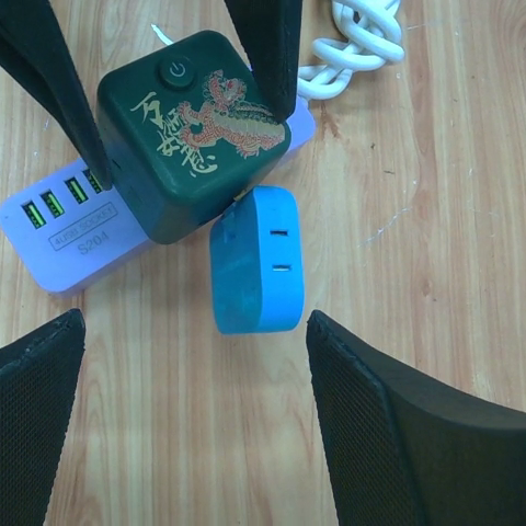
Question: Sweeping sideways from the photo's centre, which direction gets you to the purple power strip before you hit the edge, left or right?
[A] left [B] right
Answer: [A] left

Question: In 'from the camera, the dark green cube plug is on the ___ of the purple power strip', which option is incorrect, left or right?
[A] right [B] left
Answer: [B] left

